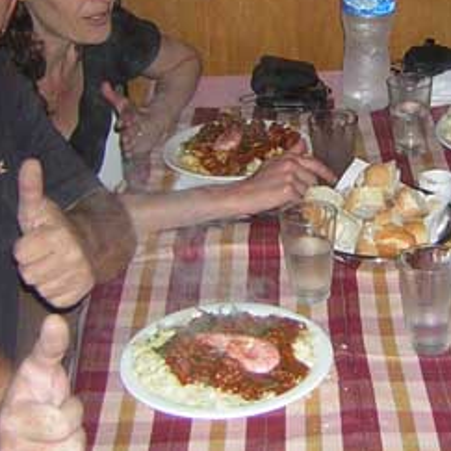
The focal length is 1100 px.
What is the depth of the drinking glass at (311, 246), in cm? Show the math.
Edge pixels: (310, 199), (305, 304)
Actual span: about 16.4 cm
Apparent span = sqrt((310 - 305)^2 + (304 - 199)^2) = 105 px
Depth = focal length * actual span / apparent span = 1100 * 16.4 / 105 = 171.8 cm
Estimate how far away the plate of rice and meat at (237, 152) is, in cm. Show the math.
Edge pixels: (170, 167), (297, 127)
Actual span: about 27.1 cm
Apparent span = sqrt((297 - 170)^2 + (167 - 127)^2) = 133 px
Depth = focal length * actual span / apparent span = 1100 * 27.1 / 133 = 224.1 cm
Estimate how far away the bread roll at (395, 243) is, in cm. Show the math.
Edge pixels: (374, 241), (417, 241)
Actual span: about 7.0 cm
Apparent span = 417 - 374 = 43 px
Depth = focal length * actual span / apparent span = 1100 * 7.0 / 43 = 179.1 cm
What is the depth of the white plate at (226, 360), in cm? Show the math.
Edge pixels: (119, 360), (333, 360)
Actual span: about 28.6 cm
Apparent span = 333 - 119 = 214 px
Depth = focal length * actual span / apparent span = 1100 * 28.6 / 214 = 147.0 cm
